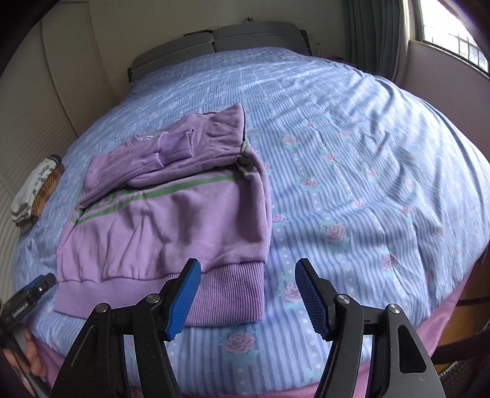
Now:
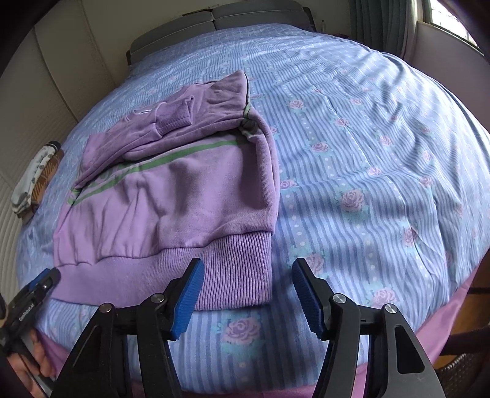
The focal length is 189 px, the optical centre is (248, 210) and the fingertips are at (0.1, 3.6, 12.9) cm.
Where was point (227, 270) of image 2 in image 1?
[227, 294]
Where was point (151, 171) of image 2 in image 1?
[155, 200]
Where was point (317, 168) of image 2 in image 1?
[305, 203]
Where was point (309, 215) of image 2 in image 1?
[297, 246]
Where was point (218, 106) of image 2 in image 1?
[217, 140]
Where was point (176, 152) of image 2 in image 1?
[178, 184]
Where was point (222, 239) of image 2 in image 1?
[222, 267]
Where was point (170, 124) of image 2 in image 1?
[172, 155]
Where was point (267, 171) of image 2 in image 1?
[261, 208]
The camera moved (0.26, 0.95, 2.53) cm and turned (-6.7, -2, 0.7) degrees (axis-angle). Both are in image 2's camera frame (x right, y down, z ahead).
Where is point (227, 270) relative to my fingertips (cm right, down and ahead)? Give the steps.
In image 1: (227, 294)
Lens distortion: small
With the camera's turn undone = (227, 294) rotated by (6.7, 2, -0.7) degrees = (235, 269)
Shift in x = 235 − 227 = 8 px, too small to triangulate
Depth ≈ 12.4 cm
Right of the camera ≈ -1.4 cm
Down from the camera ≈ 4.1 cm
From the fingertips = (right, down, depth) − fingertips = (-1.4, 4.1, 12.4) − (0.1, 3.6, 12.9) = (-1.5, 0.5, -0.5) cm
Between the fingers? yes
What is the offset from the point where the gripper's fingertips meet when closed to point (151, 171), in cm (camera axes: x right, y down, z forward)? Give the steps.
In image 1: (155, 200)
Lens distortion: too large to triangulate
Depth ≈ 21.5 cm
Right of the camera ≈ -12.3 cm
Down from the camera ≈ -5.0 cm
From the fingertips = (right, down, depth) − fingertips = (-12.3, -5.0, 21.5) − (0.1, 3.6, 12.9) = (-12.4, -8.6, 8.6) cm
Between the fingers? no
